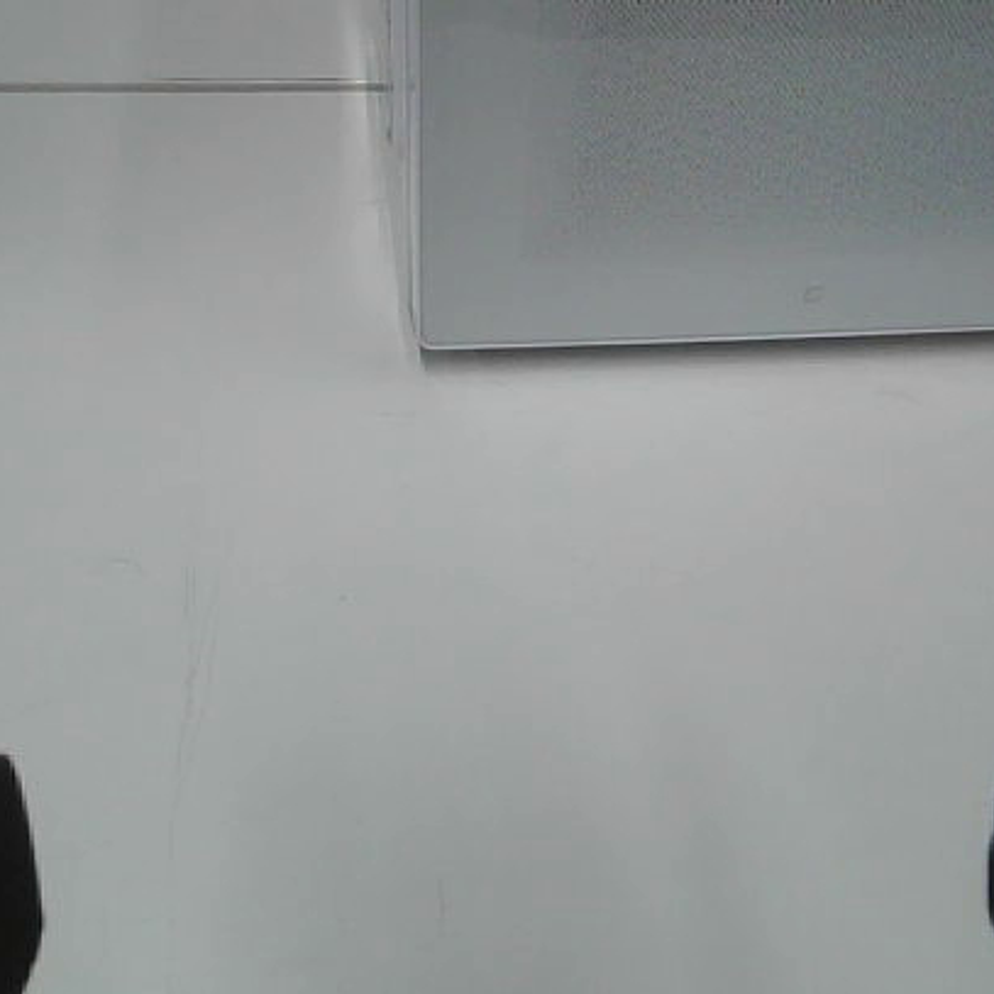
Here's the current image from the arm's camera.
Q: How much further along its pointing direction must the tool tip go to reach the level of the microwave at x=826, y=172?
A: 0.39 m
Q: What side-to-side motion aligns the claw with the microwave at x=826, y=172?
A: 0.12 m right
